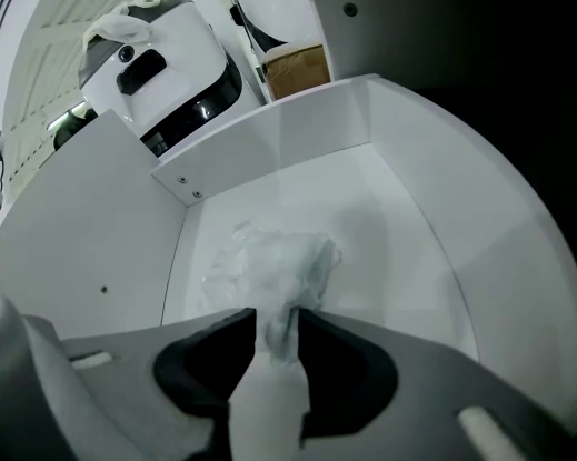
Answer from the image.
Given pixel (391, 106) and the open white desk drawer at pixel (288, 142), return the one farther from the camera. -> open white desk drawer at pixel (288, 142)
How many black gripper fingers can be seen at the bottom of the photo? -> Two fingers
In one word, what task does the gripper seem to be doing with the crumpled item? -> Grasping
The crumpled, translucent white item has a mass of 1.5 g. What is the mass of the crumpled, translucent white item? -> Its mass is 1.5 g.
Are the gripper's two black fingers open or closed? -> Partly open
